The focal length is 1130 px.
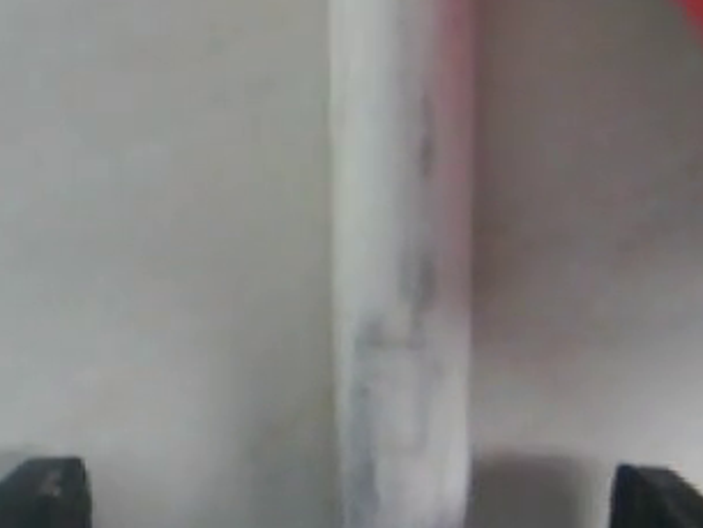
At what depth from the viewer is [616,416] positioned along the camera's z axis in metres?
0.125

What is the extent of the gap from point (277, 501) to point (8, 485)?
0.031m

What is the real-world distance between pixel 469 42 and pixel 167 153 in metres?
0.033

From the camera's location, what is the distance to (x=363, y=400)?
12.2cm

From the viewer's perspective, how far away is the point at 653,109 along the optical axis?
4.59 inches

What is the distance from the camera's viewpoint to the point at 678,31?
0.115 m

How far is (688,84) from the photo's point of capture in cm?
11.6

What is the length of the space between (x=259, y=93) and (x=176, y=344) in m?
0.028

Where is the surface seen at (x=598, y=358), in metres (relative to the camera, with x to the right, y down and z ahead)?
(0.027, 0.010, 0.123)

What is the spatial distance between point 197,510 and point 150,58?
4.9 cm

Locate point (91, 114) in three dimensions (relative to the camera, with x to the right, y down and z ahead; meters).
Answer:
(-0.026, -0.015, 0.114)

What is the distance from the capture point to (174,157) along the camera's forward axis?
11.6 centimetres

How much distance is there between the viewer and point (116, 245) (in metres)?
0.118

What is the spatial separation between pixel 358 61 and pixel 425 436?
0.040 meters

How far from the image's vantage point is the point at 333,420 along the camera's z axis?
0.405ft

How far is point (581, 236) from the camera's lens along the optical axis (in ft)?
0.392

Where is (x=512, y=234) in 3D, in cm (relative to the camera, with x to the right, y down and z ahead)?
(1.7, -0.3, 11.9)
